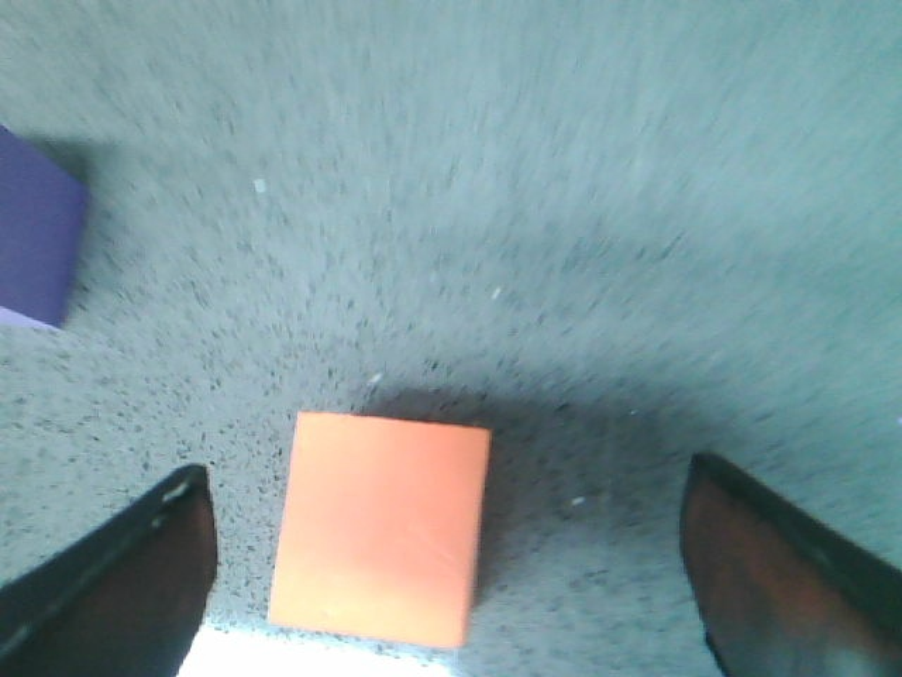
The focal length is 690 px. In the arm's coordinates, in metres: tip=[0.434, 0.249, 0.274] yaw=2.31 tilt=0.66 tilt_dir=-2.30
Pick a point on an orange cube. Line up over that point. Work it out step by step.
Orange cube: at (384, 499)
Spot straight below the gripper: (494, 526)
Error right in the picture ≈ -0.030 m
Error up in the picture ≈ 0.007 m
Picture right, in the arm's axes = (cos(yaw), sin(yaw)) = (cos(2.31), sin(2.31)) = (-0.674, 0.739)
Picture up, in the arm's axes = (-sin(yaw), cos(yaw)) = (-0.739, -0.674)
Move = error right · picture right + error up · picture up = -0.030 · (-0.674, 0.739) + 0.007 · (-0.739, -0.674) = (0.015, -0.027) m
Goal = tip + move = (0.434, 0.249) + (0.015, -0.027) = (0.449, 0.222) m
Distance to move = √(0.015² + (-0.027)²) = 0.031 m
Lined up already (within 0.02 m)? 0.031 ≥ 0.02, so no
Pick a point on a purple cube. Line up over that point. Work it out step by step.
Purple cube: at (42, 200)
Spot straight below the gripper: (494, 526)
Error right in the picture ≈ -0.161 m
Error up in the picture ≈ 0.117 m
Picture right, in the arm's axes = (cos(yaw), sin(yaw)) = (cos(2.31), sin(2.31)) = (-0.674, 0.739)
Picture up, in the arm's axes = (-sin(yaw), cos(yaw)) = (-0.739, -0.674)
Move = error right · picture right + error up · picture up = -0.161 · (-0.674, 0.739) + 0.117 · (-0.739, -0.674) = (0.022, -0.198) m
Goal = tip + move = (0.434, 0.249) + (0.022, -0.198) = (0.456, 0.051) m
Distance to move = √(0.022² + (-0.198)²) = 0.199 m
Lined up already (within 0.02 m)? 0.199 ≥ 0.02, so no
